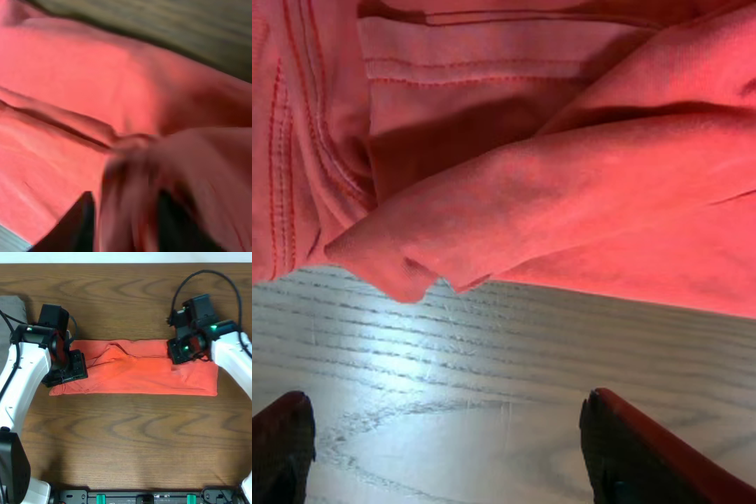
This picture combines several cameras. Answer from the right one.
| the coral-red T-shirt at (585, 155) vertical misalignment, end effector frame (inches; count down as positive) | -1.5 |
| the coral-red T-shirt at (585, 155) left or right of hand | right |
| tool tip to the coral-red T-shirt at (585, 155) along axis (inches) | 2.7 |
